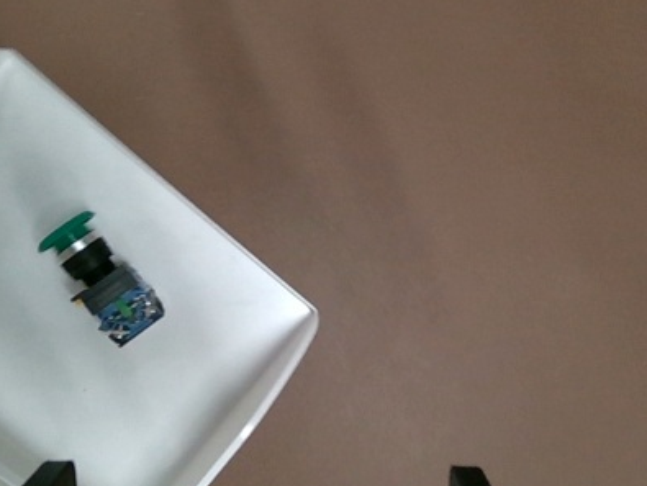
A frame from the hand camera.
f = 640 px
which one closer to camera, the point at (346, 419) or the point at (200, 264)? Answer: The point at (200, 264)
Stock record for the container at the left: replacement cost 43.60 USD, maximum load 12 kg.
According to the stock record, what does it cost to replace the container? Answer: Replacing the container costs 43.60 USD.
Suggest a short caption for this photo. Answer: Lone push button in a white tray
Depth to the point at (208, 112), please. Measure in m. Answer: 0.479 meters
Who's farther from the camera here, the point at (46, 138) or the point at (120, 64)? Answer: The point at (120, 64)
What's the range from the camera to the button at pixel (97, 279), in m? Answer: 0.371 meters
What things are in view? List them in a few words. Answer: white tray, green push button, brown surface, black gripper tips
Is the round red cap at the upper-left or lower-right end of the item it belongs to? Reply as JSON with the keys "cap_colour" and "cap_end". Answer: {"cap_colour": "green, not red", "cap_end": "upper-left"}
